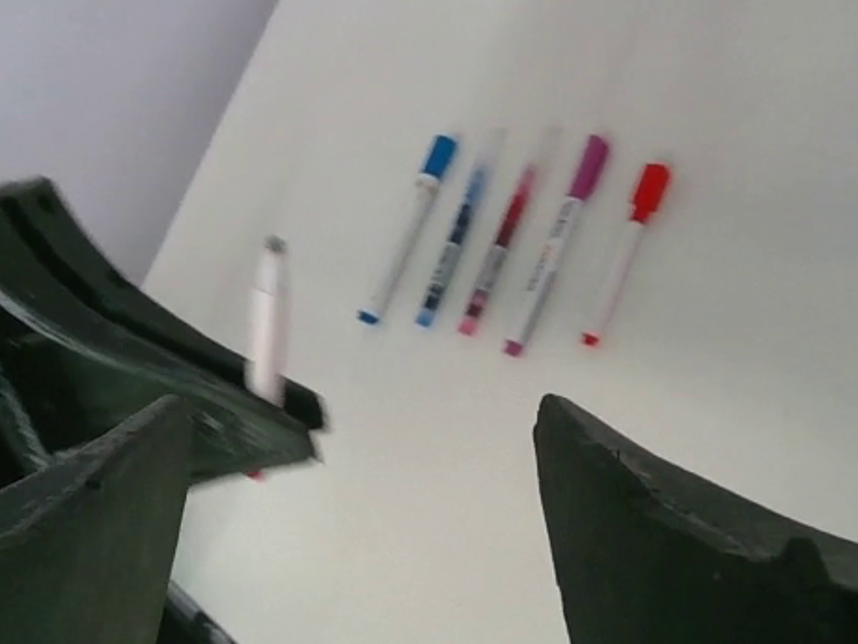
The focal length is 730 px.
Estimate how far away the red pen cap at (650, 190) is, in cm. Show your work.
True size ≈ 3.4 cm
Endpoints: (637, 222), (662, 165)
Size in pixels = √((662 − 637)² + (222 − 165)²) = 62 px
Distance from the camera = focal length × true size ÷ size in pixels = 730 × 3.4 ÷ 62 = 40.0 cm
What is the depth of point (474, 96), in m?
0.53
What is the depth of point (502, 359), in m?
0.43
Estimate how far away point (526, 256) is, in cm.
44.5
